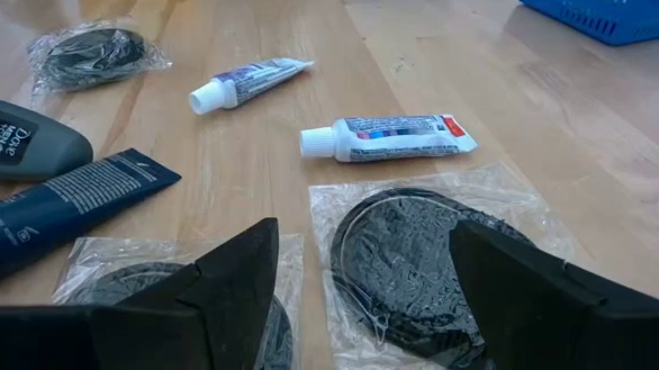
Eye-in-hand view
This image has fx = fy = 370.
If the gripper moves left in the camera's view, relative to the dark blue tube located at (29, 223) is it heading away from it or toward it?
a. toward it b. away from it
a
As the camera sees it, on which side, right or left, is the white tube located at (362, 140) free to be touched without a sideways swipe also catching the dark blue tube located at (29, 223)?
a. left b. right
b
If the photo is revealed on screen with a downward wipe, which of the dark blue tube located at (29, 223) or the white tube located at (362, 140) shows up first?
a. the white tube b. the dark blue tube
a
If x-coordinates increased from the right edge toward the left edge, would the white tube located at (362, 140) have a higher x-coordinate than the grey bottle located at (23, 146)?
a. yes b. no
b
